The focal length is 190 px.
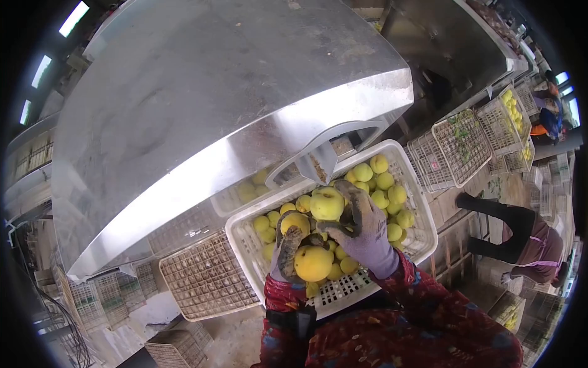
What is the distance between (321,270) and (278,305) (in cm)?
10.5

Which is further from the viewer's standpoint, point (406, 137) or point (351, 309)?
point (406, 137)

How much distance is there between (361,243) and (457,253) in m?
1.693

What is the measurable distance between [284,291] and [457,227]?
5.520 ft

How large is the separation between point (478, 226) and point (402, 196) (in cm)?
159.4

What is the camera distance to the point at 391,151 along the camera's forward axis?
1.643ft

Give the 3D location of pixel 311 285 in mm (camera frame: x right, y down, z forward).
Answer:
(54, 317, 538)

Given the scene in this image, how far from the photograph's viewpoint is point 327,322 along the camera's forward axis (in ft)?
1.460

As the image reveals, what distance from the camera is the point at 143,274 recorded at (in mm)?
1522

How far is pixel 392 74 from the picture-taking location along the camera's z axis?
172 mm

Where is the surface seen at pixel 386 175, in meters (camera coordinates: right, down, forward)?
(0.298, -0.029, 0.564)

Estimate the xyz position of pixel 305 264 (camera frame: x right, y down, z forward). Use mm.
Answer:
(18, 128, 289)

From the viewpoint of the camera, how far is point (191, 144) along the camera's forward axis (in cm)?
16.4

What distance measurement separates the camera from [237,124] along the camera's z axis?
163 mm

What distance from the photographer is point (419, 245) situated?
19.04 inches

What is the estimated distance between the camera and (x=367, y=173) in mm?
560

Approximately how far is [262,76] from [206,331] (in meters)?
2.299

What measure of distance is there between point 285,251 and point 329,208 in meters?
0.097

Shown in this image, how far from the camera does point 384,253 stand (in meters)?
0.268
